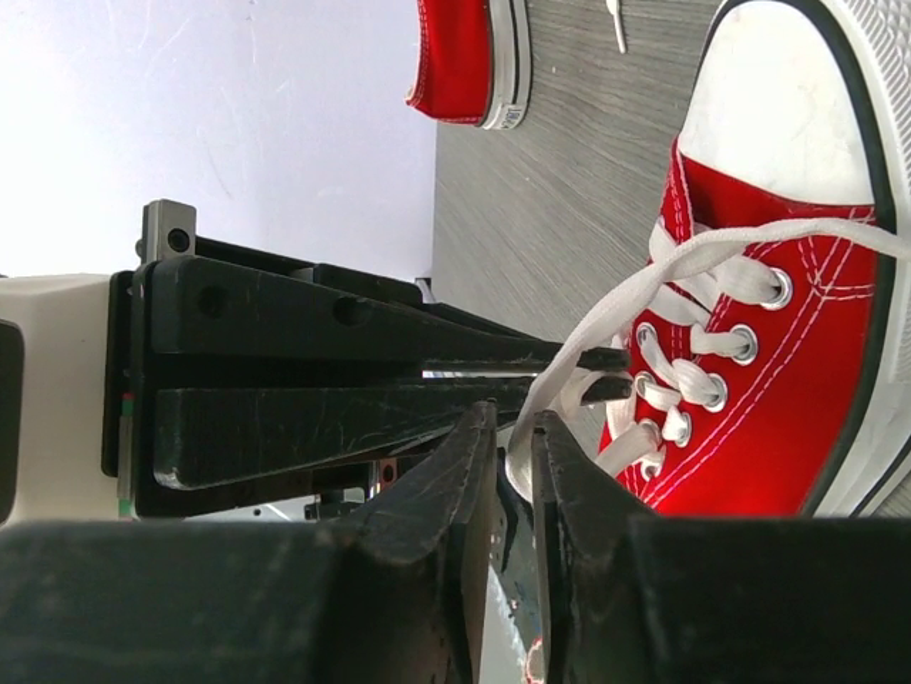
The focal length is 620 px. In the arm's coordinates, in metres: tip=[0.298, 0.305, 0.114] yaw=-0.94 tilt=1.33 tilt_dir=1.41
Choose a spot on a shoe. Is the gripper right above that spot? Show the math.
Shoe: at (473, 74)
Going straight down, the gripper lands at: (511, 413)
Gap right in the picture ≈ -0.227 m
Gap up in the picture ≈ 0.149 m
Picture right, in the arm's axes = (cos(yaw), sin(yaw)) = (cos(-0.94), sin(-0.94)) = (0.590, -0.808)
Picture up, in the arm's axes = (-sin(yaw), cos(yaw)) = (0.808, 0.590)
Move = gap right × picture right + gap up × picture up = -0.227 × (0.590, -0.808) + 0.149 × (0.808, 0.590) = (-0.014, 0.271) m
Target = tip + move = (0.298, 0.305) + (-0.014, 0.271) = (0.284, 0.576) m
Distance to move = √((-0.014)² + 0.271²) = 0.271 m
Lined up (within 0.02 m)? 0.271 ≥ 0.02, so no
